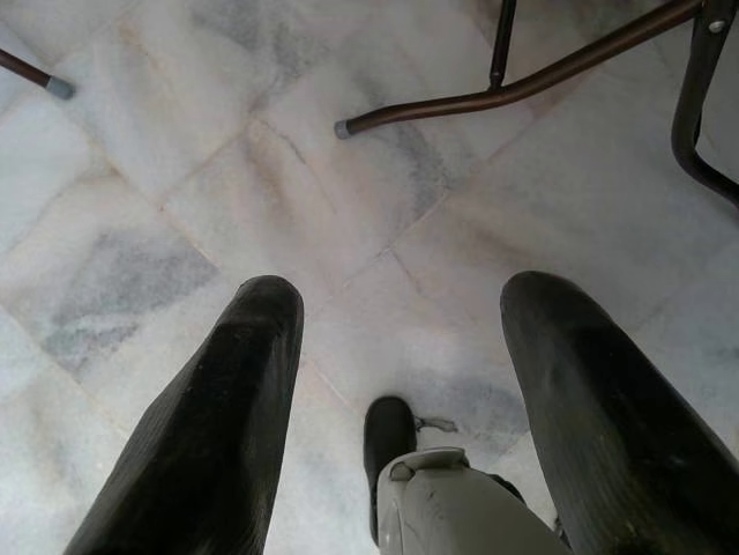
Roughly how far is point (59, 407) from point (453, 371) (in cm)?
55.5

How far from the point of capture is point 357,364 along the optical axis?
26.20 inches

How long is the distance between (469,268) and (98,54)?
25.83 inches

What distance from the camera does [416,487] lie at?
0.30m

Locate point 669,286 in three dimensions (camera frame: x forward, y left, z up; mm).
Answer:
(690, -433, -16)

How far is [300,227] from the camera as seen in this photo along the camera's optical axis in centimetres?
69.3

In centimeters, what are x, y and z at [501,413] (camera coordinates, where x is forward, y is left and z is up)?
(65.9, -17.8, -19.3)

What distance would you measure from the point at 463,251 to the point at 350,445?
1.042 feet

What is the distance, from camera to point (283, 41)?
0.74 m

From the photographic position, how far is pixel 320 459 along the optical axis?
0.65m

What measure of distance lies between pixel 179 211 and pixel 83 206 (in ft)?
0.47

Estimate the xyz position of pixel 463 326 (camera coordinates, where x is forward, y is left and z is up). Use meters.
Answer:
(0.674, -0.127, -0.073)

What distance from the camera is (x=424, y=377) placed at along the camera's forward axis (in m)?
0.66

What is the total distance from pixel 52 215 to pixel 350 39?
0.52m

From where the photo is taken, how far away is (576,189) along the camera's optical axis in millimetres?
708

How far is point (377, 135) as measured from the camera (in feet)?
2.34

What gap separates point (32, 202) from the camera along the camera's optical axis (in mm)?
694

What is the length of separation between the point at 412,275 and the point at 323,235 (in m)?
0.14
